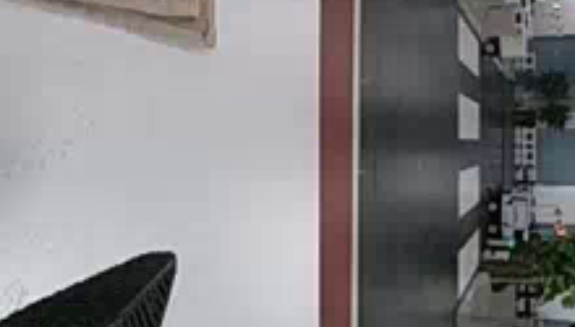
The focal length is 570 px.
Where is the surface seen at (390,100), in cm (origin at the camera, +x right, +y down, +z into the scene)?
(70.9, -42.7, 380.8)

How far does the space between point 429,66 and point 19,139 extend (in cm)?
497.3

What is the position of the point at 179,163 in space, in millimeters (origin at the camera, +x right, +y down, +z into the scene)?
(-65, -1, 376)

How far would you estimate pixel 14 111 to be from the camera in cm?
27.1

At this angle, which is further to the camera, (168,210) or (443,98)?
(443,98)

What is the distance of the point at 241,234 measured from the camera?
44.7 centimetres

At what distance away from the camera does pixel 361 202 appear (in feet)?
10.812

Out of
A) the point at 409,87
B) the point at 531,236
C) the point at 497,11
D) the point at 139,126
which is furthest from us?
the point at 531,236

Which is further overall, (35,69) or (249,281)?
(249,281)

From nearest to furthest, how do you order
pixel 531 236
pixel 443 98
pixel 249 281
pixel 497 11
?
pixel 249 281
pixel 443 98
pixel 497 11
pixel 531 236

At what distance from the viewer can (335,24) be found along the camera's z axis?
9.473ft

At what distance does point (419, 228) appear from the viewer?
4572mm

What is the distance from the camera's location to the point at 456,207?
6297 millimetres

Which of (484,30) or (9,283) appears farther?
(484,30)

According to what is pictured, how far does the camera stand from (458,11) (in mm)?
6256

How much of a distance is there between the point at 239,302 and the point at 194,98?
160mm

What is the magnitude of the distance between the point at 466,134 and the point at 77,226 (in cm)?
712.3

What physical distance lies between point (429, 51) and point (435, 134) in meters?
0.781

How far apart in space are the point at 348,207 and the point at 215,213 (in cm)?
273.6

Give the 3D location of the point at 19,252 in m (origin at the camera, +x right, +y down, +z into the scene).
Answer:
(-0.114, 0.038, 0.278)

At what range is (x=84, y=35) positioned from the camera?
0.304 metres

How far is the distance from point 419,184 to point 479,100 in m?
3.974

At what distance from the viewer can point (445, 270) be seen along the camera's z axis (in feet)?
18.395
